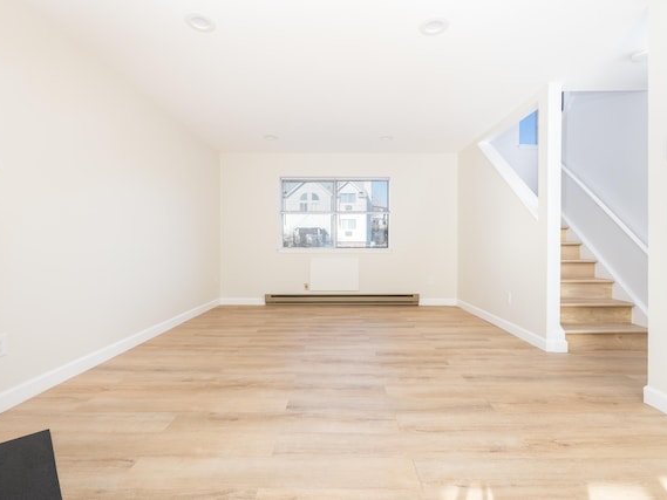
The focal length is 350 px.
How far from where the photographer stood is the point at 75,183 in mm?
2347

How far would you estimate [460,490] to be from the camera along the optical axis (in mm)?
1207

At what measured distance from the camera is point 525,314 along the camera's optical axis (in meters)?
3.17

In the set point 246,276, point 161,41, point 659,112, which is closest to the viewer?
point 659,112

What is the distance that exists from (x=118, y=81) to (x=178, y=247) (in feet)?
5.60

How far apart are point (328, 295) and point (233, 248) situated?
157cm

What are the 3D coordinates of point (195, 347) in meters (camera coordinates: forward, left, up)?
(3.02, 1.18, -0.83)

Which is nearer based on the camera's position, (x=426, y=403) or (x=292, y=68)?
(x=426, y=403)

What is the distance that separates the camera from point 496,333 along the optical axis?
135 inches

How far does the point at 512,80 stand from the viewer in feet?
9.13

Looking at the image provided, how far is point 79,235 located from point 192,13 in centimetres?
158

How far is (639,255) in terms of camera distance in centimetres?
320

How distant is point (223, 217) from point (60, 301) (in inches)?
123

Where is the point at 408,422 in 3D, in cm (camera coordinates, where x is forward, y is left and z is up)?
(167, -36, -82)

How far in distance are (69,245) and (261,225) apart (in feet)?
9.99

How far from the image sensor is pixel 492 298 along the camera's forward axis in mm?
3919

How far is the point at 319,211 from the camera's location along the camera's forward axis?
541 centimetres

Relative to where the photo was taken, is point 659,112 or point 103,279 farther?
point 103,279

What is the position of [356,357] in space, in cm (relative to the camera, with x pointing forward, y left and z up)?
(268, -18, -83)

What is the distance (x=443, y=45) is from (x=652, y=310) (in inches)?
78.9

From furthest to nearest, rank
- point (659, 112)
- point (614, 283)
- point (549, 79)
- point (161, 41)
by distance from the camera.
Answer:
1. point (614, 283)
2. point (549, 79)
3. point (161, 41)
4. point (659, 112)

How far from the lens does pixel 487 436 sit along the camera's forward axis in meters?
1.54

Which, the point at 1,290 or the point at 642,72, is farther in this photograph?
the point at 642,72
